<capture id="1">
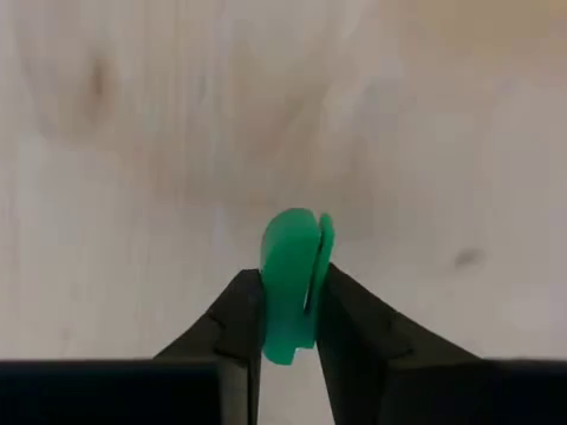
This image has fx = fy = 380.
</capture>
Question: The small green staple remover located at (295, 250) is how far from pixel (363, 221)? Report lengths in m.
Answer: 0.043 m

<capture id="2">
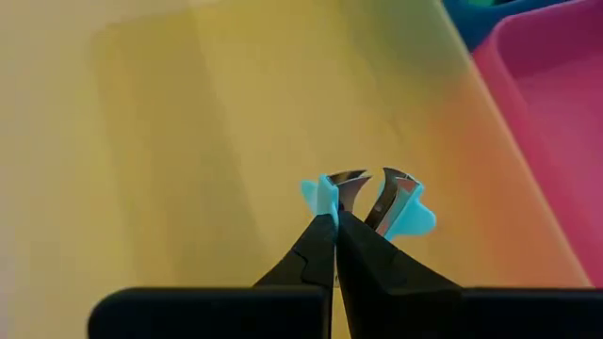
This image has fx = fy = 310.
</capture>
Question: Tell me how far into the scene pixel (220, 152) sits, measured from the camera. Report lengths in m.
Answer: 0.183 m

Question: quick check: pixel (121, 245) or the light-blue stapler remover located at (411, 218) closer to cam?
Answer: The light-blue stapler remover located at (411, 218)

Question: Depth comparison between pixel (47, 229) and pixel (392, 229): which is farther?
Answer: Pixel (47, 229)

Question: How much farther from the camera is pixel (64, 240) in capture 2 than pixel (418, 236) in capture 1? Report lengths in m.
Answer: 0.033 m

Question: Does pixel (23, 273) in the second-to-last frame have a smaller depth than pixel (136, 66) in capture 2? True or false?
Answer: True

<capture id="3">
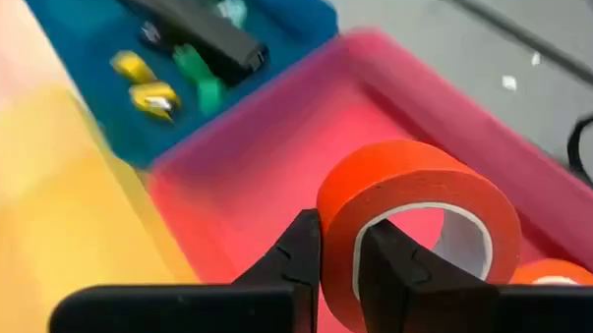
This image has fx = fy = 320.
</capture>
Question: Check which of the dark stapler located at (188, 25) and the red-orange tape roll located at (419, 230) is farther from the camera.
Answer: The dark stapler

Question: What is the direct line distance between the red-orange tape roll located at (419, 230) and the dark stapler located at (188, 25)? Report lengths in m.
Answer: 0.248 m

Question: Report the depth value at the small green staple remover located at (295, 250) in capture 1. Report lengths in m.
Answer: 0.090 m

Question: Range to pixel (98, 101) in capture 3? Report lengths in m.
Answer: 0.260 m

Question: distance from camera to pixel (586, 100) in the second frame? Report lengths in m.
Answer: 0.218 m

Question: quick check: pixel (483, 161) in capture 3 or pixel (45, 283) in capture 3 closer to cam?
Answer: Pixel (483, 161) in capture 3

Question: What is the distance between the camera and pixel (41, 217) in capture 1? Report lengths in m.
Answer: 0.122 m

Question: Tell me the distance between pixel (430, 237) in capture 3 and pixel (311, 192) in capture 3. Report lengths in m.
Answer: 0.093 m

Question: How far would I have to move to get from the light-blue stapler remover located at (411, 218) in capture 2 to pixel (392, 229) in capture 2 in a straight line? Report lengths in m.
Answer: 0.009 m

